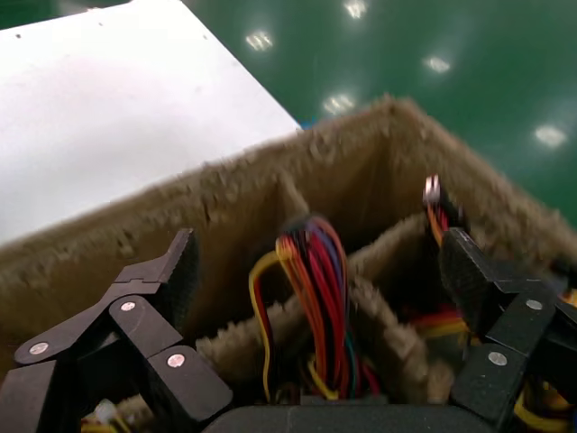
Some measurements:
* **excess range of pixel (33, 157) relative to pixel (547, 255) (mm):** 366
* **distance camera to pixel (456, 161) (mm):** 235
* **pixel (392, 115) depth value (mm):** 261
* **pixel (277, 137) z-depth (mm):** 615
